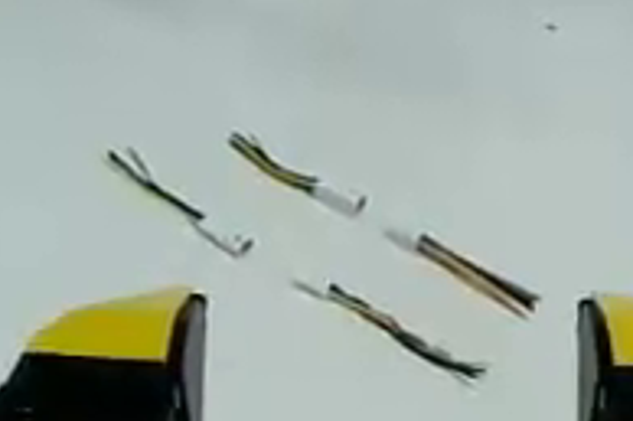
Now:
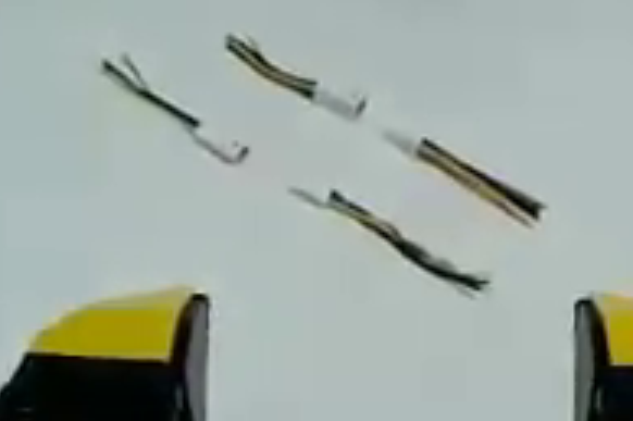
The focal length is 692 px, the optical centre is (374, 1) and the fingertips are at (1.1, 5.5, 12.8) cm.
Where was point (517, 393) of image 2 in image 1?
out of view
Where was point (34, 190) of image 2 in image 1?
[39, 272]
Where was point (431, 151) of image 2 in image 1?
[429, 247]
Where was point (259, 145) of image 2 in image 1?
[262, 238]
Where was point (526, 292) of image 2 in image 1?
[521, 376]
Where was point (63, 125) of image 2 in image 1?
[65, 211]
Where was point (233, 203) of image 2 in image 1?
[236, 292]
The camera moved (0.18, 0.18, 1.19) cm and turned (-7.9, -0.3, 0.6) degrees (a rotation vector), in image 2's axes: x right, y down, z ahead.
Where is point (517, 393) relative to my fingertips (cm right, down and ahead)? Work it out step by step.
Same point in image 1: out of view, so can't triangulate
Depth by eye ≈ 21.3 cm
Right of the camera ≈ 5.0 cm
Down from the camera ≈ 13.9 cm
Offset = (right, down, depth) - fingertips = (5.0, 13.9, 21.3) - (1.1, 5.5, 12.8) = (3.9, 8.4, 8.5) cm
Between the fingers? no
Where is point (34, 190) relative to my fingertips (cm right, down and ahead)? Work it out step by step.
Same point in image 1: (39, 272)
Lens distortion: too large to triangulate
Depth by eye ≈ 25.8 cm
Right of the camera ≈ -14.3 cm
Down from the camera ≈ 8.0 cm
Offset = (right, down, depth) - fingertips = (-14.3, 8.0, 25.8) - (1.1, 5.5, 12.8) = (-15.4, 2.5, 13.0) cm
Between the fingers? no
